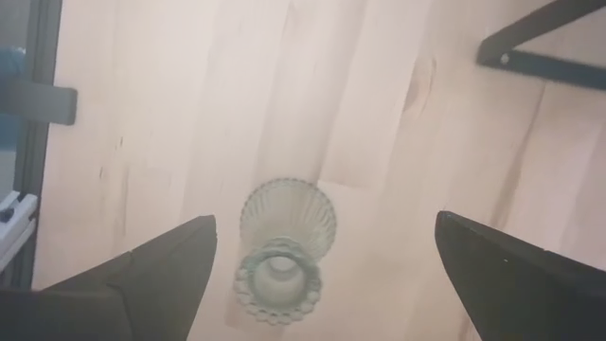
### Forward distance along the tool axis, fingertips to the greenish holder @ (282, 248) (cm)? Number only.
2.0

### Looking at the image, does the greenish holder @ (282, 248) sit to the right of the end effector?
No

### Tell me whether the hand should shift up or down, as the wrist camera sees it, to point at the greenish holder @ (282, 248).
down

